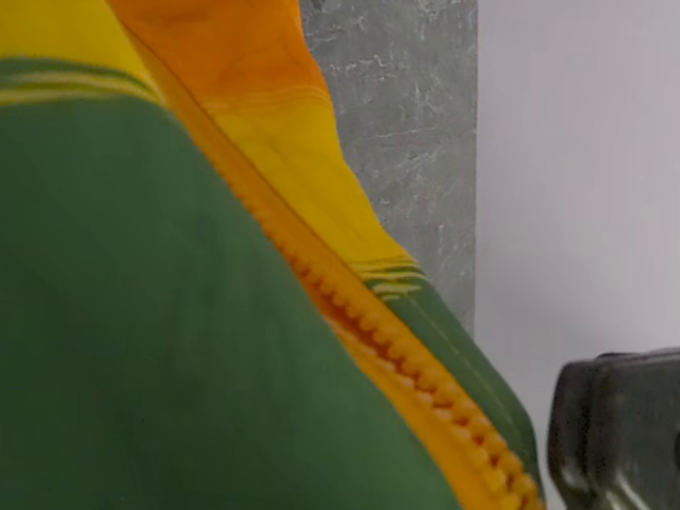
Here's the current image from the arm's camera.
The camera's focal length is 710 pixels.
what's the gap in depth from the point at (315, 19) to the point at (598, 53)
212 millimeters

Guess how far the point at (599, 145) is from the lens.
617 millimeters

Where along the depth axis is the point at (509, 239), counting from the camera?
657 millimeters

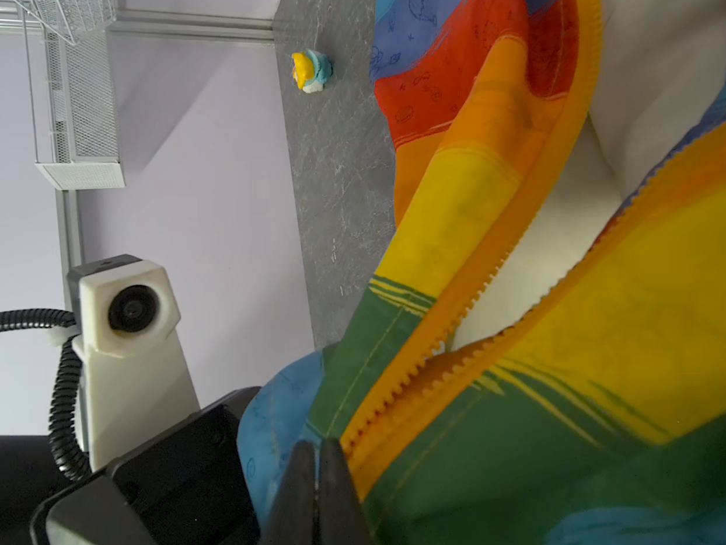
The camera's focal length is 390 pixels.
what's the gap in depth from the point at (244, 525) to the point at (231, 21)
616 millimeters

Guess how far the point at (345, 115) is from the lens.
470 millimeters

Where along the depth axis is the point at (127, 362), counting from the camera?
132 millimeters

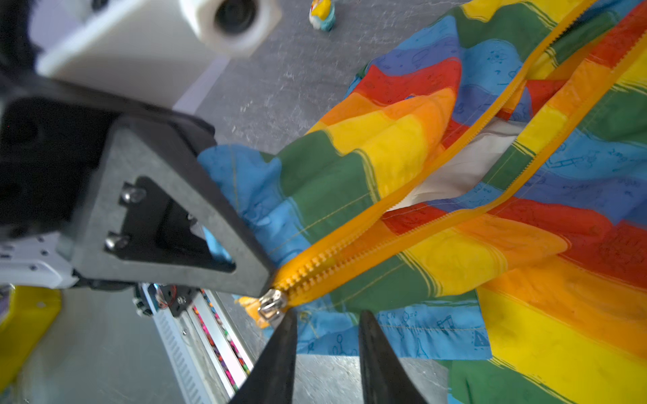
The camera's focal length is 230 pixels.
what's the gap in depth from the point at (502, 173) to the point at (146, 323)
191 millimeters

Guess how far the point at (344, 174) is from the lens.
119 millimeters

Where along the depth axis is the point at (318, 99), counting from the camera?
418 millimeters

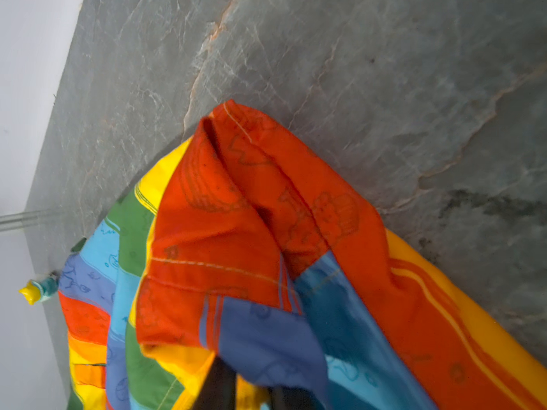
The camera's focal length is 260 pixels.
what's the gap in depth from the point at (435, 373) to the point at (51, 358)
527 millimeters

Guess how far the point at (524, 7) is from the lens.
78 millimeters

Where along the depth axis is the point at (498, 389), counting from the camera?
81 millimeters

